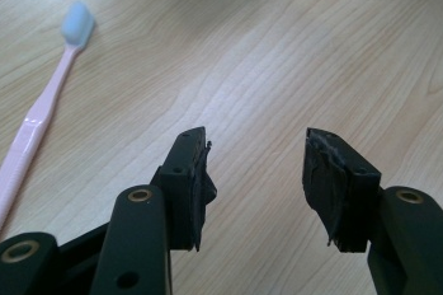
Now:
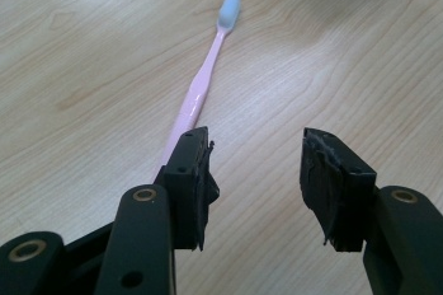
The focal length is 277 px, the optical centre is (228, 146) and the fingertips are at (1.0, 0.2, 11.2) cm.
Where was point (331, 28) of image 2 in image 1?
[201, 37]
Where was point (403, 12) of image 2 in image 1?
[280, 15]
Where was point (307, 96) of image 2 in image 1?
[171, 115]
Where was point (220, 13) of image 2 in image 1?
[62, 29]
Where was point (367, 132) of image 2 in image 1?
[239, 150]
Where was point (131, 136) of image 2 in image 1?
out of view
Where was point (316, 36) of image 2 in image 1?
[184, 47]
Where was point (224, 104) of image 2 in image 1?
[71, 133]
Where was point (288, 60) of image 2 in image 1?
[150, 76]
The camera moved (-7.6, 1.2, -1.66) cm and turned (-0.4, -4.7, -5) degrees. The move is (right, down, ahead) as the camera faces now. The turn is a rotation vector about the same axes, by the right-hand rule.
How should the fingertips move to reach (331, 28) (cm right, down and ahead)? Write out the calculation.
Match in image 1: (201, 37)
Lens distortion: small
With the camera's turn undone = (201, 37) rotated by (0.4, 4.7, 5) degrees = (233, 34)
Disparity in x = 233 - 331 = -98 px
Pixels from centre = 233 - 228 = 5 px
Depth = (focal length * move right - pixels from centre * move ahead) / disparity = (277 * (-7.6) - 5 * (-1.66)) / (-98) = (-2105.2 - (-8.3)) / (-98) = -2096.9 / (-98) = 21.4 cm
Right of the camera ≈ 8.1 cm
Down from the camera ≈ -9.2 cm
From the fingertips = (right, down, depth) - fingertips = (8.1, -9.2, 21.4) - (1.0, 0.2, 11.2) = (7.1, -9.4, 10.2) cm
Would closing now pinch that exact spot? no
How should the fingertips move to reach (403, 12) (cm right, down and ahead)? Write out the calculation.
Match in image 1: (280, 15)
Lens distortion: small
With the camera's turn undone = (280, 15) rotated by (0.4, 4.7, 5) degrees = (316, 16)
Disparity in x = 316 - 403 = -87 px
Pixels from centre = 316 - 228 = 88 px
Depth = (focal length * move right - pixels from centre * move ahead) / disparity = (277 * (-7.6) - 88 * (-1.66)) / (-87) = (-2105.2 - (-146.08)) / (-87) = -1959.12 / (-87) = 22.5 cm
Right of the camera ≈ 14.4 cm
Down from the camera ≈ -11.1 cm
From the fingertips = (right, down, depth) - fingertips = (14.4, -11.1, 22.5) - (1.0, 0.2, 11.2) = (13.4, -11.3, 11.3) cm
Would closing now pinch that exact spot? no
